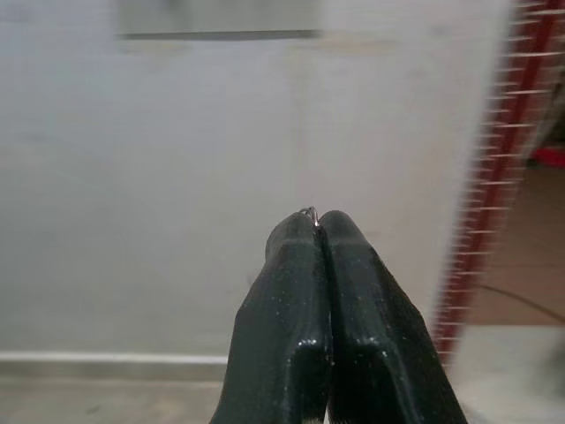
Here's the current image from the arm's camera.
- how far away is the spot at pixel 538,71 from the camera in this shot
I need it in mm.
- ~500 mm.
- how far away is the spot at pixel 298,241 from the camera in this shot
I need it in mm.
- ~75 mm.
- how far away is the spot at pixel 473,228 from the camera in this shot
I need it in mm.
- ~667 mm.
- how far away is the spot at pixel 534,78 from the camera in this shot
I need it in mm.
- ~506 mm.
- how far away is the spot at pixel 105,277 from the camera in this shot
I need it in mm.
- ~809 mm.
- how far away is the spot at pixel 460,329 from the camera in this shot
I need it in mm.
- ~802 mm.
